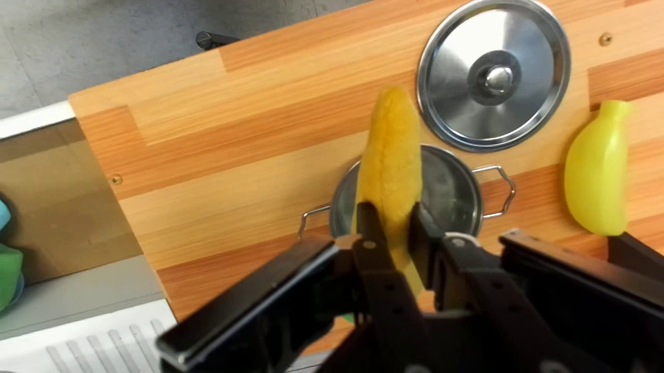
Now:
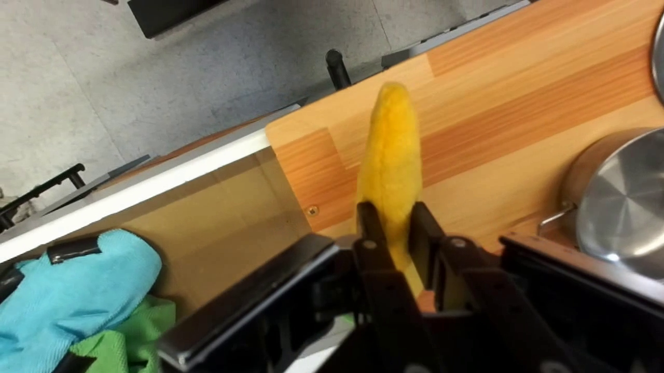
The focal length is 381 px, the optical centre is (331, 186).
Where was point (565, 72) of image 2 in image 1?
[342, 84]
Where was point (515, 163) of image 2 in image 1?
[300, 160]
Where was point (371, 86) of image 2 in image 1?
[167, 72]
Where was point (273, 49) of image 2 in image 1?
[206, 22]
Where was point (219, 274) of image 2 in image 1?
[71, 232]
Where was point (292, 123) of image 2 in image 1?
[94, 96]
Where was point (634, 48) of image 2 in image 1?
[404, 71]
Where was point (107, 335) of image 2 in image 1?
out of view
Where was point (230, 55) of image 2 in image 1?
[162, 21]
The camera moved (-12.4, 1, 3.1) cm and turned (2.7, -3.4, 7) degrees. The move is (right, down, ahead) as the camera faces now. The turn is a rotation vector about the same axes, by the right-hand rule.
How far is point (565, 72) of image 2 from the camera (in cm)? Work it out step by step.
Same point in image 1: (342, 84)
Lens distortion: small
Corrected for the turn = (342, 84) rotated by (-2.7, 3.4, -7) degrees = (353, 101)
Shift in x = 353 - 565 = -212 px
Pixels from centre = 353 - 331 = 22 px
Depth = (focal length * move right - pixels from centre * move ahead) / shift = (381 * (-12.4) - 22 * 3.1) / (-212) = (-4724.4 - 68.2) / (-212) = -4792.6 / (-212) = 22.6 cm
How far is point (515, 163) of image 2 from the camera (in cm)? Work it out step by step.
Same point in image 1: (300, 160)
Lens distortion: small
Corrected for the turn = (300, 160) rotated by (-2.7, 3.4, -7) degrees = (321, 181)
Shift in x = 321 - 515 = -194 px
Pixels from centre = 321 - 331 = -10 px
Depth = (focal length * move right - pixels from centre * move ahead) / shift = (381 * (-12.4) - (-10) * 3.1) / (-194) = (-4724.4 - (-31)) / (-194) = -4693.4 / (-194) = 24.2 cm
